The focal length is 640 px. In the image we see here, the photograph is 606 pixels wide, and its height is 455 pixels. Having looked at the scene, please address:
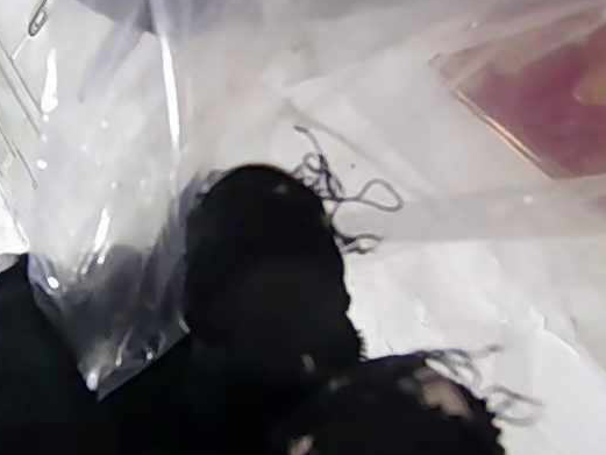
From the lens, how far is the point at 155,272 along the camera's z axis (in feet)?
0.392

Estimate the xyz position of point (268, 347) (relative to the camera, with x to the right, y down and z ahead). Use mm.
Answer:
(-6, 18, 95)

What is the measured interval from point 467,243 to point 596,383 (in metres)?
0.115

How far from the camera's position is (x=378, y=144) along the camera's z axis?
475mm

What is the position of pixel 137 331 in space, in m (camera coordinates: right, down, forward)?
(-0.032, 0.020, 0.118)

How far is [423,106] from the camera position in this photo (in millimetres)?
468

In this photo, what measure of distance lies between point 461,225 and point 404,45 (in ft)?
0.429

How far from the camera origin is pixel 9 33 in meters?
0.681

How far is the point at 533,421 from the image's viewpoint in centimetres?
44.8

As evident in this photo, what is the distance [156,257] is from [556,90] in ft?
1.291

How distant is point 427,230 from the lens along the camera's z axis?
0.476m

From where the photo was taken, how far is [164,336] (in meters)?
0.118

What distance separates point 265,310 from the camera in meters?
0.096

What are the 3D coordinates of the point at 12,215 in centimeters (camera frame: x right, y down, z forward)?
(-31.8, -1.3, 65.2)

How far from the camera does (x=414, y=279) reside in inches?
18.89
